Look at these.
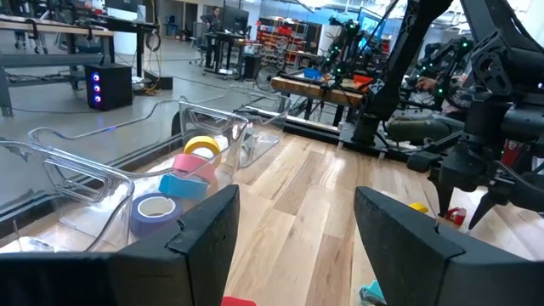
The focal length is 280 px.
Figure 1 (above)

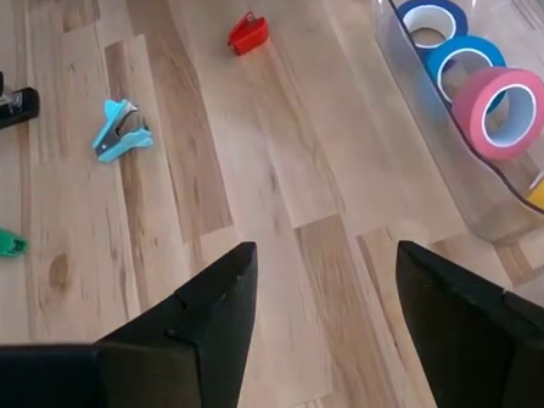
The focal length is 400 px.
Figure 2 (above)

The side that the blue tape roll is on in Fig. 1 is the left.
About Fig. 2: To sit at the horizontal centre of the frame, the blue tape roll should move left.
